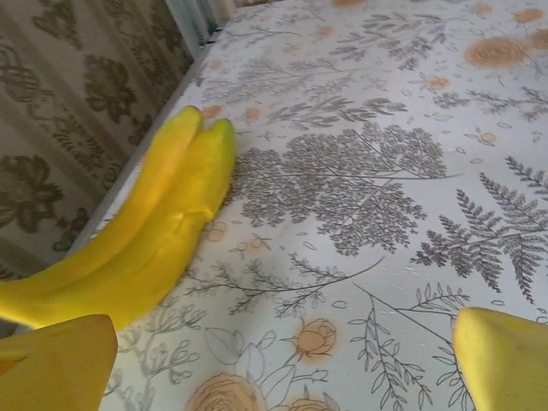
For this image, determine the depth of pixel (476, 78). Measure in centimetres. ~24.4 centimetres
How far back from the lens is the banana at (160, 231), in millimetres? ~195 millimetres
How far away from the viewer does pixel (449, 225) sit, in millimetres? ~182 millimetres
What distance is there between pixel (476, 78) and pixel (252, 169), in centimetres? ~17.6 centimetres
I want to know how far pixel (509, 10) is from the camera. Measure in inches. ~11.1 inches
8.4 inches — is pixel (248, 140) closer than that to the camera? no
